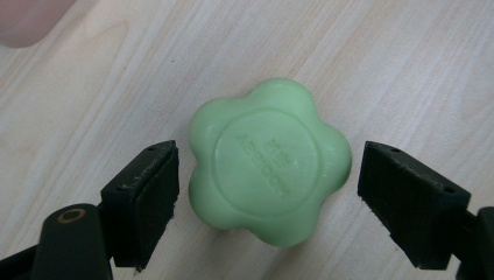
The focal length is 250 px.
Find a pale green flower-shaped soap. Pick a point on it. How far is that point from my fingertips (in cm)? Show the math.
Where the fingertips would meet: at (268, 156), depth ~ 11.4 cm
Pale green flower-shaped soap: at (273, 155), depth ~ 8.8 cm
Forward = object depth - fingertip depth = 8.8 - 11.4 = -2.6 cm
Right of the fingertips ~ -0.1 cm
Down from the fingertips ~ -0.2 cm
Distance = sqrt(forward**2 + right**2 + down**2) = sqrt((-2.6)**2 + (-0.1)**2 + (-0.2)**2) = 2.6 cm
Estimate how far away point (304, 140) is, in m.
0.09
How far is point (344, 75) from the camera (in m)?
0.12
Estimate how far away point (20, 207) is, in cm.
12.8
